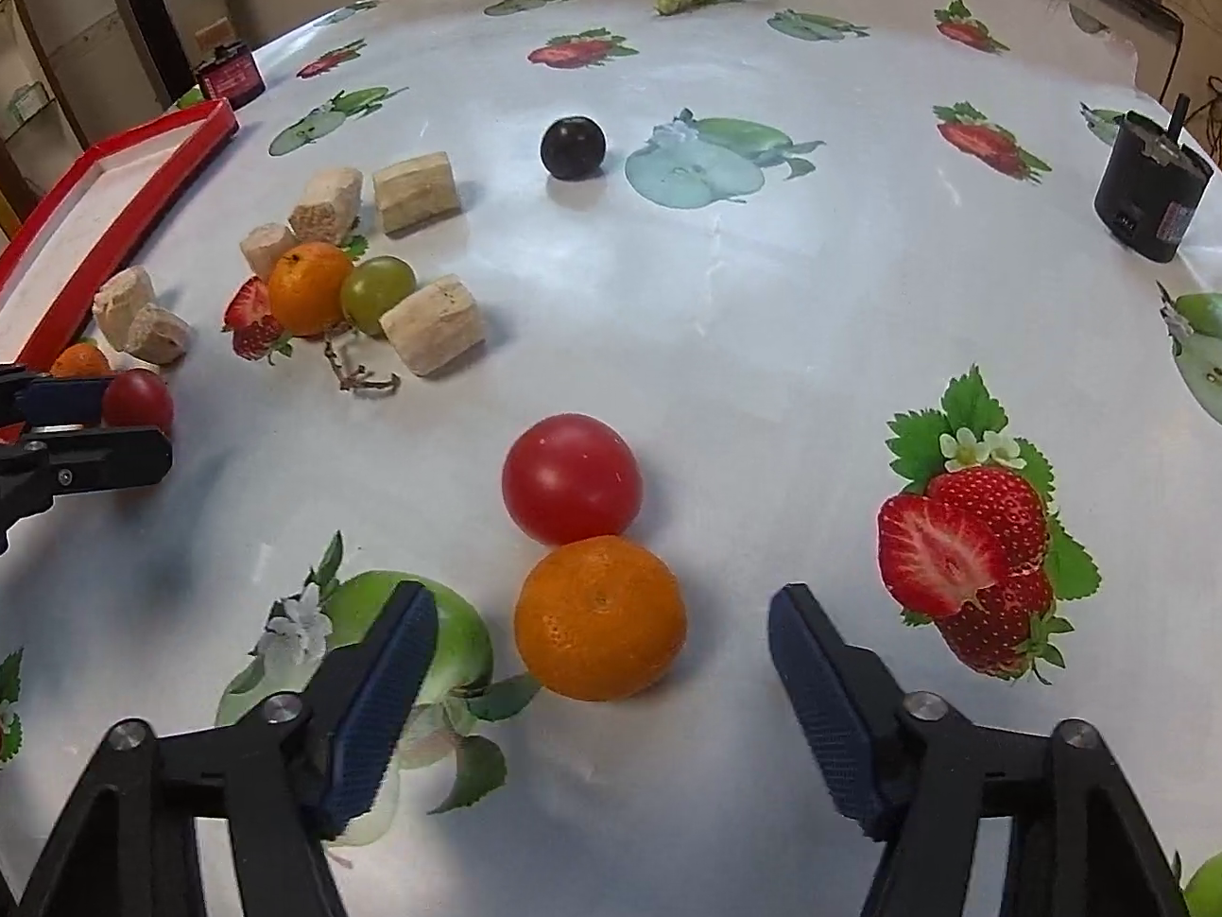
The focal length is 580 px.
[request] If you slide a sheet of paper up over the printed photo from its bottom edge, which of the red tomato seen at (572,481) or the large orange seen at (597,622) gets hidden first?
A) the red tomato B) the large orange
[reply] B
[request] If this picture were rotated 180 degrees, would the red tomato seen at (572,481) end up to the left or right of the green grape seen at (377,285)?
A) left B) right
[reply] A
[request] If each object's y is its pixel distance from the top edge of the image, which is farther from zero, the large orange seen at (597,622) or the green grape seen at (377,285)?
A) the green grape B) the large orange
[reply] B
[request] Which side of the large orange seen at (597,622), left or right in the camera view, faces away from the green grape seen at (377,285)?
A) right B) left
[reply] A
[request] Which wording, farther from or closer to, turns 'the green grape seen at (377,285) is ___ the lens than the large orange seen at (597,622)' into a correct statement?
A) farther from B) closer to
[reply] A
